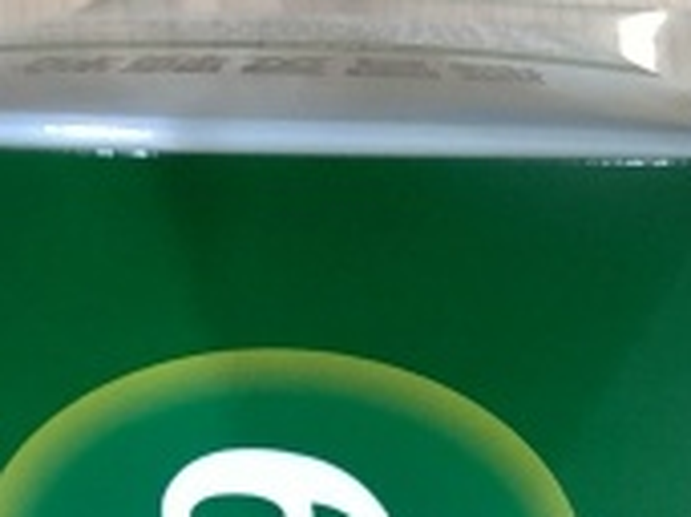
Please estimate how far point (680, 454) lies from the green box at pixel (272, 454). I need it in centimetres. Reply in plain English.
Just about 3.6 centimeters.
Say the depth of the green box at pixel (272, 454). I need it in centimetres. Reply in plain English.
Its depth is about 7.4 centimeters.
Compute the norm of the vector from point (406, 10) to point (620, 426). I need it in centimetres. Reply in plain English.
Roughly 13.6 centimeters.
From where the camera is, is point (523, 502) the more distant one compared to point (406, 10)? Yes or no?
no
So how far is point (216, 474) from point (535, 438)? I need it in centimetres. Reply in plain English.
Around 2.7 centimeters, point to point.
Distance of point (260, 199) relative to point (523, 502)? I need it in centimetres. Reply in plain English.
Best guess: 3.5 centimeters.
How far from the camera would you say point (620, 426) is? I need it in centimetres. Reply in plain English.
7.4 centimeters or so.
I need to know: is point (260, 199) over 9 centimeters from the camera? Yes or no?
no
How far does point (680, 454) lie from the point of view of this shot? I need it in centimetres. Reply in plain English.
7.5 centimeters or so.
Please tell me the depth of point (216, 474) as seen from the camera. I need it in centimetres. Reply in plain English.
Its depth is about 7.5 centimeters.
